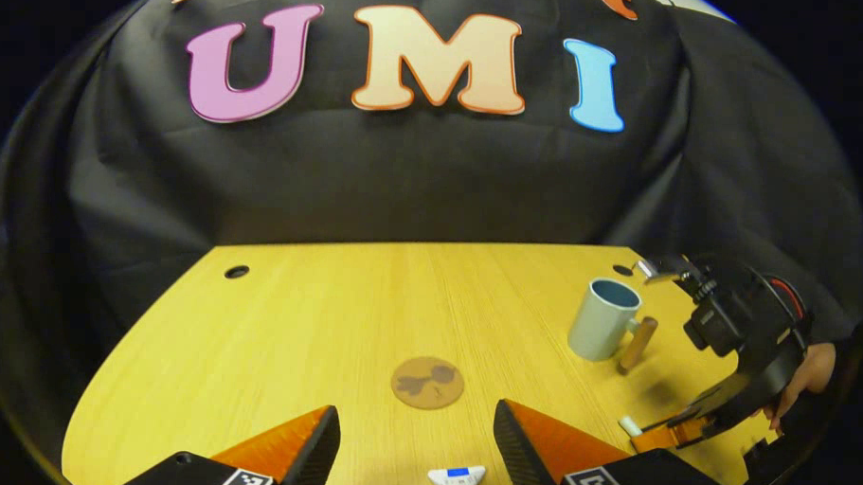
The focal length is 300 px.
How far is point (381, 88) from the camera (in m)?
0.446
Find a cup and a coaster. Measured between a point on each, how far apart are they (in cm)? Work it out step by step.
Cup: at (610, 305), depth: about 30.1 cm
Coaster: at (429, 383), depth: about 31.7 cm
Offset in the image plane: about 23.1 cm
Depth offset = 31.7 - 30.1 = 1.6 cm
Straight-line distance = sqrt(offset in the image plane^2 + depth offset^2) = sqrt(23.1^2 + 1.6^2) = 23.2 cm
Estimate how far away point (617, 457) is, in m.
0.074
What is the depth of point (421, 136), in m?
0.515
